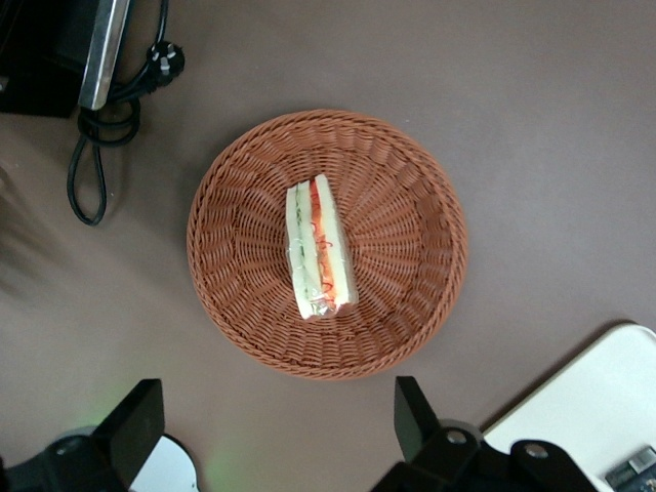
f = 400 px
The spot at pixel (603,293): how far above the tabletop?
~0 millimeters
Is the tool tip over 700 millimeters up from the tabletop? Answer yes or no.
no
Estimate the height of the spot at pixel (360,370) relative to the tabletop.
~55 millimeters
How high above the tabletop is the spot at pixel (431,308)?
~51 millimeters
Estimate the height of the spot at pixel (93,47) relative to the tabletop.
~100 millimeters
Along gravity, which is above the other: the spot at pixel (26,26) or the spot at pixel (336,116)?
the spot at pixel (26,26)
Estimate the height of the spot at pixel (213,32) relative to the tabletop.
~0 millimeters
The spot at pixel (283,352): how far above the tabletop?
~42 millimeters
